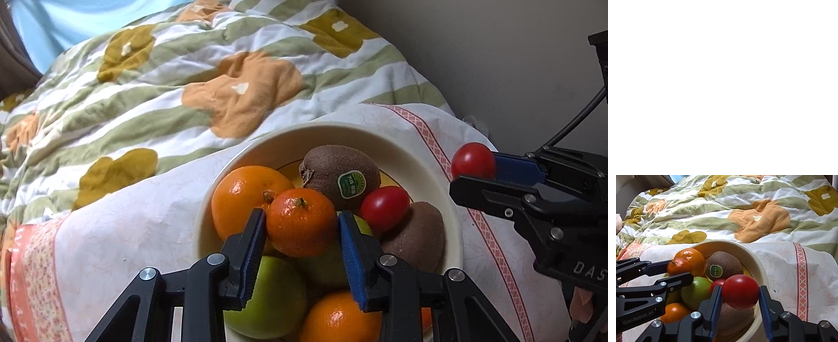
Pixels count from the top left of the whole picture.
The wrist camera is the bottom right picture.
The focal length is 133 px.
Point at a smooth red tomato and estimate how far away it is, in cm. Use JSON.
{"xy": [740, 291], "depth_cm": 10.3}
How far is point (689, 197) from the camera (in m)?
0.839
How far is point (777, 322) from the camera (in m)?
0.072
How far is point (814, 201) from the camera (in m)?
0.530
